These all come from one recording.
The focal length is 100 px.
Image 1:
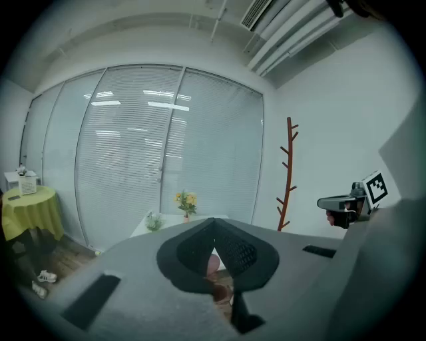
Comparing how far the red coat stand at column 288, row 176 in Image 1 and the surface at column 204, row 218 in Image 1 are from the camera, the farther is the surface at column 204, row 218 in Image 1.
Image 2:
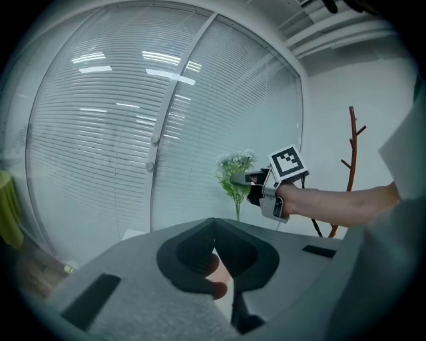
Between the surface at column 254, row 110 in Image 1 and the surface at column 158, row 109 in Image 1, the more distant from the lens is the surface at column 254, row 110 in Image 1.
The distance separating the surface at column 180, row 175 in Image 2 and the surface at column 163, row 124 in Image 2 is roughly 9.0 inches.
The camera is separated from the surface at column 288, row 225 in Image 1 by 31.7 inches.
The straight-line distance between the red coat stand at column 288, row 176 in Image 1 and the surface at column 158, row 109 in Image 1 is 51.9 inches.
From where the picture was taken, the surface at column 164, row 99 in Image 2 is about 13.4 inches away.
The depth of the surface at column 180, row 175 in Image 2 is 17.2 inches.
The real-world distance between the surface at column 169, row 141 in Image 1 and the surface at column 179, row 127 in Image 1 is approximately 6.4 inches.
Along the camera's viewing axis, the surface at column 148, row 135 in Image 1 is 32.3 inches out.
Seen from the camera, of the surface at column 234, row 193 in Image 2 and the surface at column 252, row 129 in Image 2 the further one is the surface at column 252, row 129 in Image 2.
